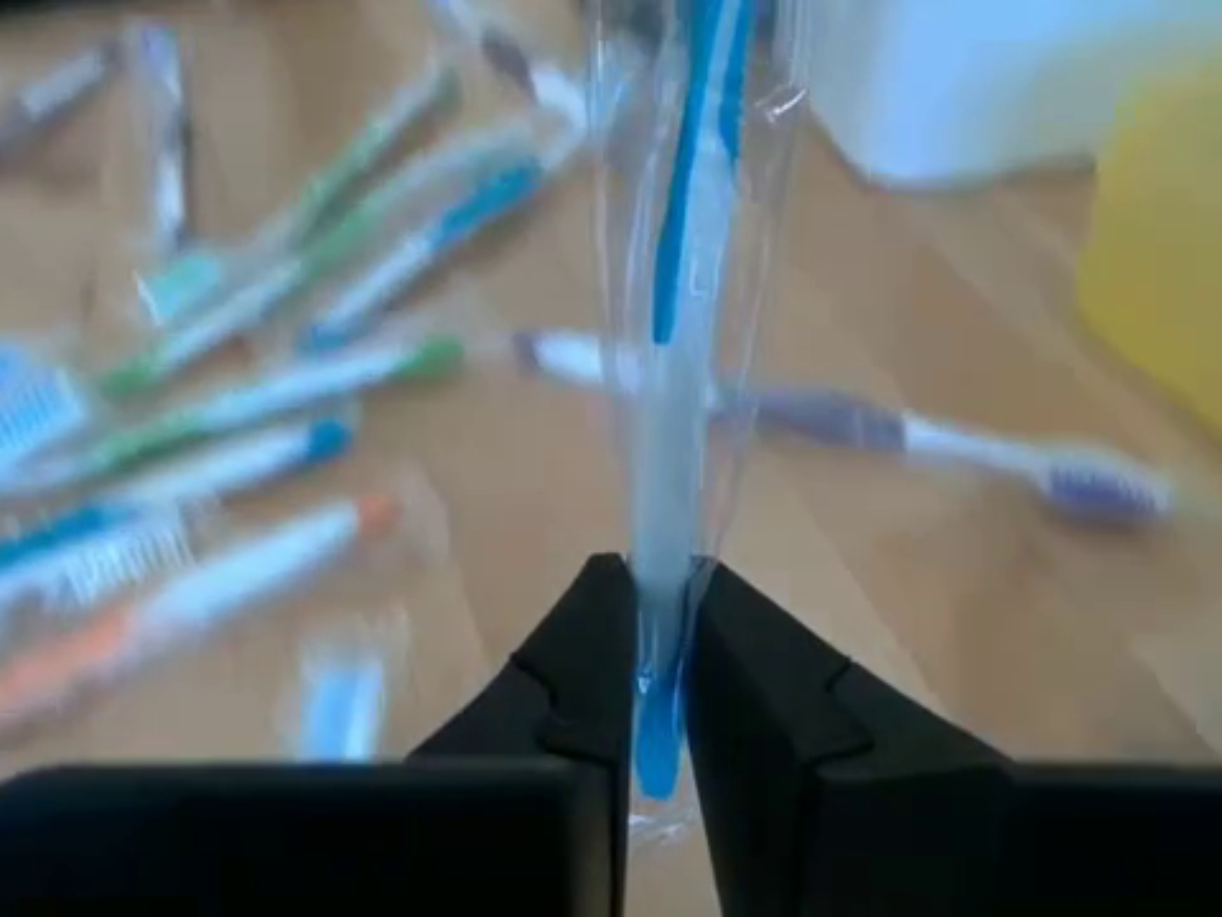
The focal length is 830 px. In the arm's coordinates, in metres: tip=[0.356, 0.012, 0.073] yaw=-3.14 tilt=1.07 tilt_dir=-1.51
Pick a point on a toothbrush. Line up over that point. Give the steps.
Toothbrush: at (220, 589)
Where the gripper would land: (669, 809)
Gap right in the picture: about -0.110 m
Gap up in the picture: about 0.052 m
Picture right, in the arm's axes = (cos(yaw), sin(yaw)) = (cos(-3.14), sin(-3.14)) = (-1.000, -0.002)
Picture up, in the arm's axes = (-sin(yaw), cos(yaw)) = (0.002, -1.000)
Move = gap right * picture right + gap up * picture up = -0.110 * (-1.000, -0.002) + 0.052 * (0.002, -1.000) = (0.110, -0.052) m
New position = tip + move = (0.356, 0.012) + (0.110, -0.052) = (0.466, -0.040) m
Length of the move = sqrt(0.110^2 + (-0.052)^2) = 0.122 m
Lined up before the move (within 0.02 m)? 0.122 >= 0.02, so no
